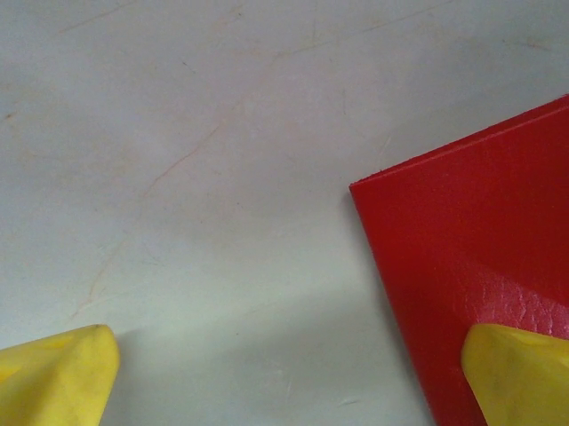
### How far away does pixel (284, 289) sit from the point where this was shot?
103mm.

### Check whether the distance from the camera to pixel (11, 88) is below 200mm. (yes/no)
Yes.

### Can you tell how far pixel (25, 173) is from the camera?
100mm.

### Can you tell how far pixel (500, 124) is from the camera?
98mm.

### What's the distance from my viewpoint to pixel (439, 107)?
99mm.

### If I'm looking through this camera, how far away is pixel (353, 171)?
100mm.

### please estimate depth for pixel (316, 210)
101mm.

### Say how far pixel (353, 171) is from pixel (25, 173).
95mm.

